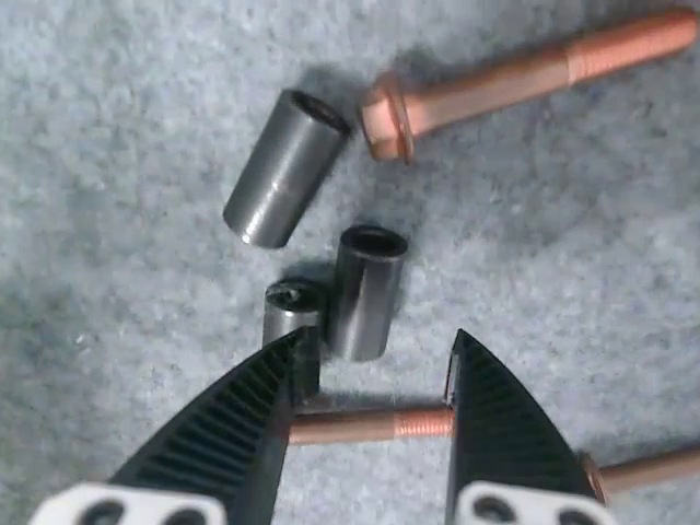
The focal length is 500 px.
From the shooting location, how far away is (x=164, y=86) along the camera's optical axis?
11.5 cm

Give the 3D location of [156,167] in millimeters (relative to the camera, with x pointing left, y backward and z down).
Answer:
(47, -124, -22)

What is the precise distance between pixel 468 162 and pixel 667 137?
1.90 inches

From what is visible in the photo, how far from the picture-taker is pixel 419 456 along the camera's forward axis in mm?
177

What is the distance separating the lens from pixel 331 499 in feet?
0.617

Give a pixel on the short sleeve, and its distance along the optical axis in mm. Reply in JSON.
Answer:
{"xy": [291, 307], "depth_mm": 131}

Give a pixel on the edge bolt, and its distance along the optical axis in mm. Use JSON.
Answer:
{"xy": [644, 468], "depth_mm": 174}

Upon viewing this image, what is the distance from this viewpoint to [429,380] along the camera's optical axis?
6.26 inches

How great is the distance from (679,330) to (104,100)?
0.170 meters

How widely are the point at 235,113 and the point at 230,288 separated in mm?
50

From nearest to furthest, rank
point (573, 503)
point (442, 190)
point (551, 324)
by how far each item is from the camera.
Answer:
1. point (573, 503)
2. point (442, 190)
3. point (551, 324)

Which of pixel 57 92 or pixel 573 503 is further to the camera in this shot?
pixel 57 92

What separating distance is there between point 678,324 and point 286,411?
119mm

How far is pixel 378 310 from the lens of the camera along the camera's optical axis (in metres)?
0.129

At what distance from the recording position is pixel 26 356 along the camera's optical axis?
151mm

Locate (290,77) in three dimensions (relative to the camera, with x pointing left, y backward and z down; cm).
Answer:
(1.3, -11.4, -4.1)

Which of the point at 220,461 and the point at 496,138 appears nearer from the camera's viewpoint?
the point at 220,461

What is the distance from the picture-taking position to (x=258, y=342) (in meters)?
0.151

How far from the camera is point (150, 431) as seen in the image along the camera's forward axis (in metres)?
0.169
